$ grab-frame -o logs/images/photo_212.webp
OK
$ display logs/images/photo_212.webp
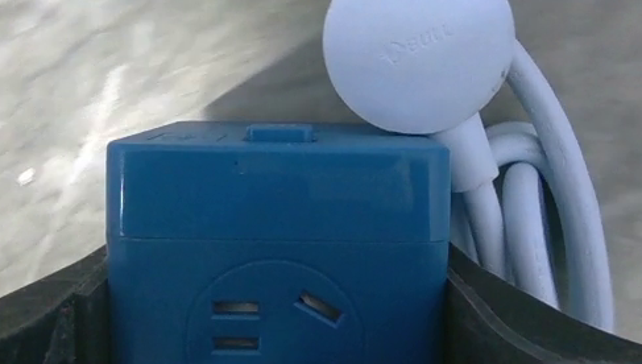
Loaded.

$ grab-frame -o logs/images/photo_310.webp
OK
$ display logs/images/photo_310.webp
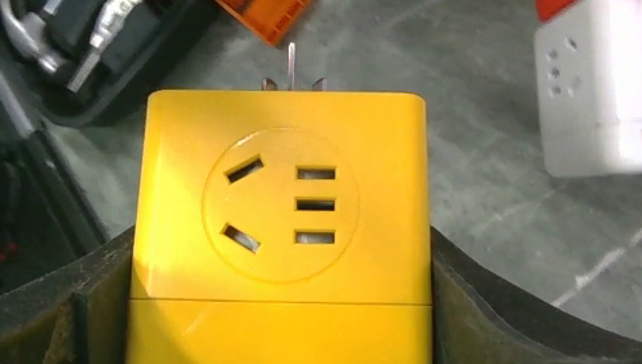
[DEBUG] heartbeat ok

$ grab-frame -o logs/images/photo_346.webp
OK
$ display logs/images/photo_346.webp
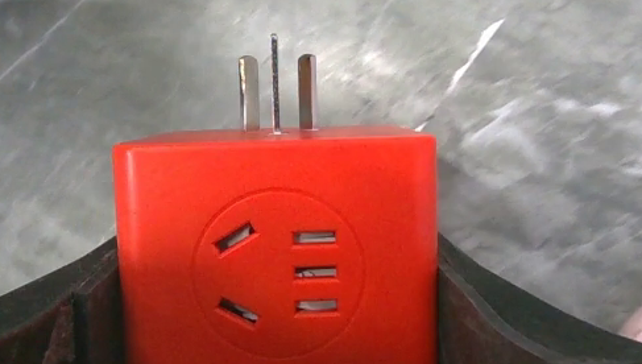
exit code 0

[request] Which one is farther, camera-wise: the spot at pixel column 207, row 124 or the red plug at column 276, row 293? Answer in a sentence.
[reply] Seen from the camera, of the spot at pixel column 207, row 124 and the red plug at column 276, row 293 the further one is the spot at pixel column 207, row 124.
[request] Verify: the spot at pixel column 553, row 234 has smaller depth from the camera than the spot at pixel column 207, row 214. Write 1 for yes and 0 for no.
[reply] 0
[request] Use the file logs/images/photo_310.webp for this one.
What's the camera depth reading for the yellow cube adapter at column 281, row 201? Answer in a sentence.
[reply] The yellow cube adapter at column 281, row 201 lies at roughly 11.1 cm from the camera.
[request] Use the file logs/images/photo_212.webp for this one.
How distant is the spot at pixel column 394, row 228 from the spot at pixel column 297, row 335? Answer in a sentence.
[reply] The segment joining the spot at pixel column 297, row 335 and the spot at pixel column 394, row 228 has a length of 2.5 cm.
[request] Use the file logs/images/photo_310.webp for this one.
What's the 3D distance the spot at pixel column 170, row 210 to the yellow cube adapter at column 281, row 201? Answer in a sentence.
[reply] The segment joining the spot at pixel column 170, row 210 and the yellow cube adapter at column 281, row 201 has a length of 2.2 cm.
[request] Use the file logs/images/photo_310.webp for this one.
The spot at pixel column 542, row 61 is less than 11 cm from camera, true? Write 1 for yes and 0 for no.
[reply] 0
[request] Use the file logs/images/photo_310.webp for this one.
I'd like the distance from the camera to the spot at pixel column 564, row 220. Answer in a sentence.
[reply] The camera sees the spot at pixel column 564, row 220 at a depth of 23.6 cm.
